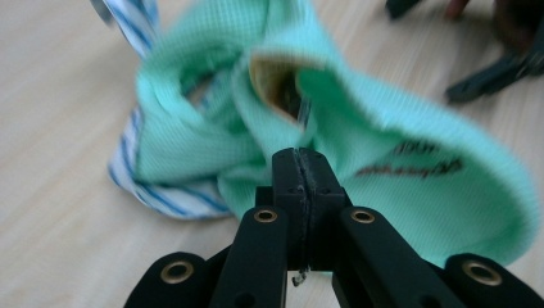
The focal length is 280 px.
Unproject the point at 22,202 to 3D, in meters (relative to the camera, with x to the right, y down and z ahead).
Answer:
(-0.137, 0.026, 0.151)

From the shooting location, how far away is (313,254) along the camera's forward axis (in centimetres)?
7.8

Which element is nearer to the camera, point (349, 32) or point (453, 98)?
point (453, 98)

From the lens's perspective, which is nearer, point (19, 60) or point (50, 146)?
point (50, 146)

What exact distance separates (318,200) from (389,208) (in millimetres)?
75

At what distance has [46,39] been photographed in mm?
207

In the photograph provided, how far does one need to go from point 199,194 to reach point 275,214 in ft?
0.31

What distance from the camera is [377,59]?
22.0 cm

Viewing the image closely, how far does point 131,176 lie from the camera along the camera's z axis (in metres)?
0.15

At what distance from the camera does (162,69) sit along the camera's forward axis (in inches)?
6.22

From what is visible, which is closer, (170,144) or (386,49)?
(170,144)

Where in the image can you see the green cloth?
(385, 140)

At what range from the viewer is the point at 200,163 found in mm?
147

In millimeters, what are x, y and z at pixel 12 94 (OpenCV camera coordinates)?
(-172, -40, 183)

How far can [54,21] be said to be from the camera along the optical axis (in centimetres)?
21.7

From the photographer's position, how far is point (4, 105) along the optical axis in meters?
0.18

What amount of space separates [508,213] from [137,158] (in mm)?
167

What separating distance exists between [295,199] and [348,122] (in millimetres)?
46
